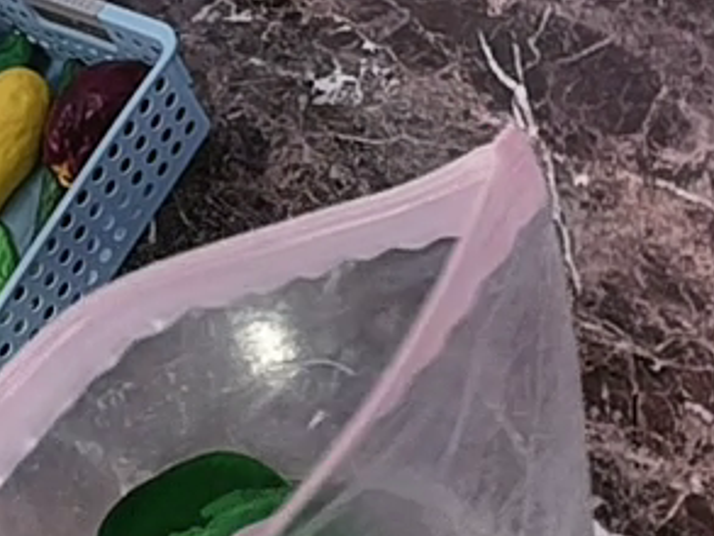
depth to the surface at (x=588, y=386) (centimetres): 39.3
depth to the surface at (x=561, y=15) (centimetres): 47.5
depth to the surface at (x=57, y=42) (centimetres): 51.8
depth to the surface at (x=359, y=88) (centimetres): 48.6
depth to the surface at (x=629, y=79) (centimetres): 45.0
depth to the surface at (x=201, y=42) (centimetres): 52.9
